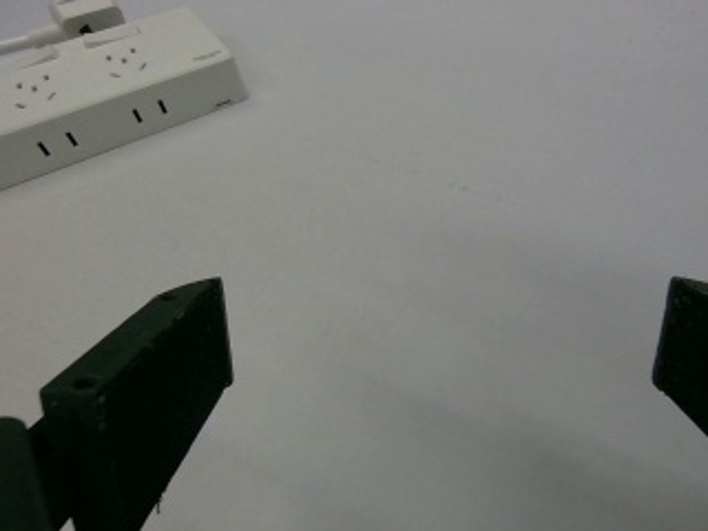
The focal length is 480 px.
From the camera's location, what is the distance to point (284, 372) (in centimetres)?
15.2

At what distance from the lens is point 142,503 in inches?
2.71

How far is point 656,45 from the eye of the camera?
9.90 inches

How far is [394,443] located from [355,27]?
269 mm

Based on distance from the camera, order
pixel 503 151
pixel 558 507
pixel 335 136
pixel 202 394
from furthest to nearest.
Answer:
1. pixel 335 136
2. pixel 503 151
3. pixel 558 507
4. pixel 202 394

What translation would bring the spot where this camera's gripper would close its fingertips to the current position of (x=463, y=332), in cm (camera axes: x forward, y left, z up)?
(4.1, -1.6, -1.3)

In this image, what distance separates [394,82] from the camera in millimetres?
259

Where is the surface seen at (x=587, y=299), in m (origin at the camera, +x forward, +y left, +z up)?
(0.153, -0.078, -0.011)

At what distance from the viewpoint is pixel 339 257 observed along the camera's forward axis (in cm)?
18.1

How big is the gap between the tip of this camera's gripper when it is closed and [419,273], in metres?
0.060

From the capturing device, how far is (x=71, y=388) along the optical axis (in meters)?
0.062

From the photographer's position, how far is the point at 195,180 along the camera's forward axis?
0.735ft

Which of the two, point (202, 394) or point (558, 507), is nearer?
point (202, 394)

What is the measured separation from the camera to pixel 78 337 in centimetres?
17.3

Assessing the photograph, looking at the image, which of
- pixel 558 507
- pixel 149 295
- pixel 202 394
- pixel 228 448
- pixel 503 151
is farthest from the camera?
pixel 503 151

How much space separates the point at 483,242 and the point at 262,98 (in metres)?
0.155

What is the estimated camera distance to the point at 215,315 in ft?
0.304

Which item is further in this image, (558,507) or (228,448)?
(228,448)

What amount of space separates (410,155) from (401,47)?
10.6cm

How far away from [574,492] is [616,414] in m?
0.026

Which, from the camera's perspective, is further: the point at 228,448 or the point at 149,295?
the point at 149,295

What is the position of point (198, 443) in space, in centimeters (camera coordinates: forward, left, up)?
(14.1, 4.4, -5.1)

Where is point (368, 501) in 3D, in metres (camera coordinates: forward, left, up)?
(0.124, -0.004, -0.061)

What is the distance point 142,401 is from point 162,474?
0.042 feet

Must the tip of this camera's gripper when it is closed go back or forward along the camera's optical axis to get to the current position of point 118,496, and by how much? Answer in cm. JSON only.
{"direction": "back", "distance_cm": 4.7}

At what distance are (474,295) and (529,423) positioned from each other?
4.7 centimetres

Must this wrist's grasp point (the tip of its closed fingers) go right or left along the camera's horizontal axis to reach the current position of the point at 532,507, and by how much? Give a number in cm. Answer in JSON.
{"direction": "right", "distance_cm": 2.6}
